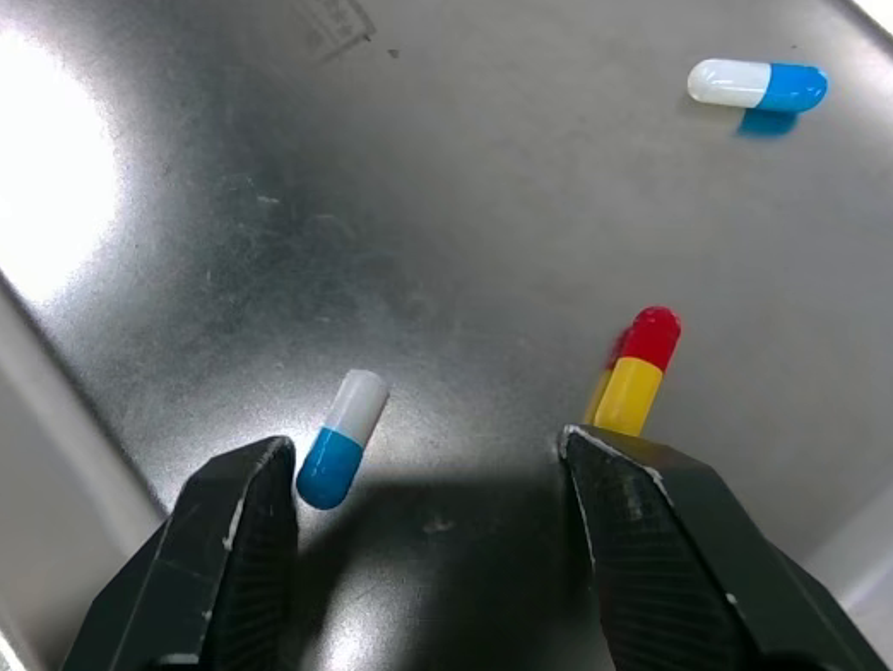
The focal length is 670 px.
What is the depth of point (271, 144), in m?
0.116
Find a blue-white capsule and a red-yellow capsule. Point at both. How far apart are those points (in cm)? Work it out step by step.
Blue-white capsule: at (751, 84), depth ~ 11.5 cm
Red-yellow capsule: at (652, 336), depth ~ 10.4 cm
Offset across the image ~ 5.0 cm
Depth offset = 11.5 - 10.4 = 1.1 cm
Distance = sqrt(offset across the image**2 + depth offset**2) = sqrt(5.0**2 + 1.1**2) = 5.1 cm
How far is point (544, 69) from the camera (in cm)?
12.0
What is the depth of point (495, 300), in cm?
10.9
